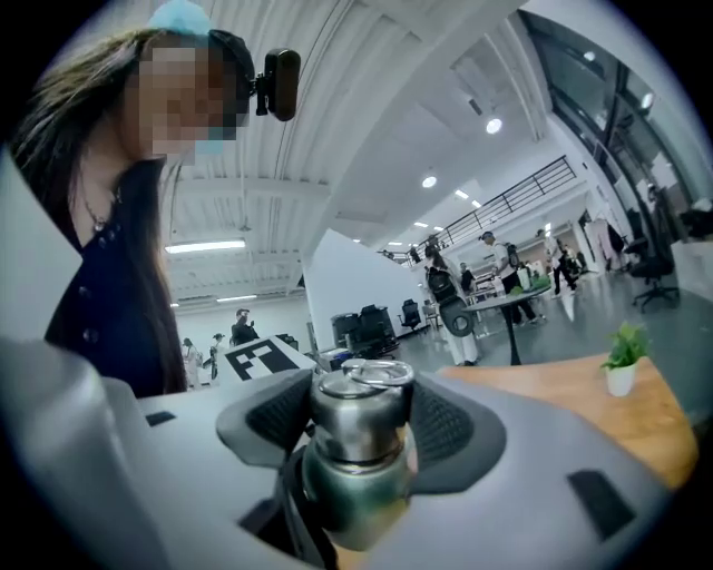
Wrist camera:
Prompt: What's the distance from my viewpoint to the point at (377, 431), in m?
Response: 0.06 m.

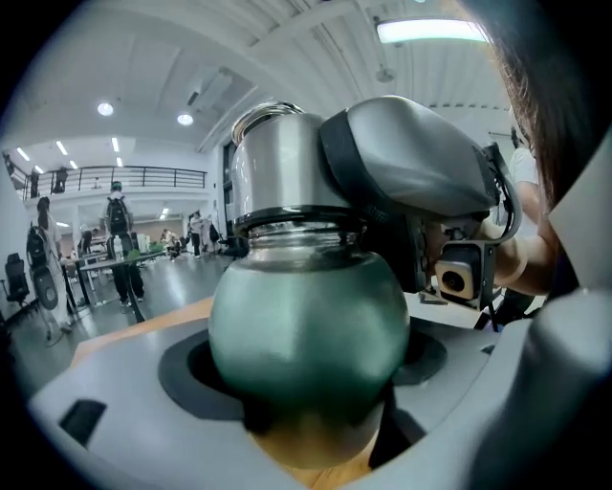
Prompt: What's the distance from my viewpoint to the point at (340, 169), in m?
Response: 0.05 m.

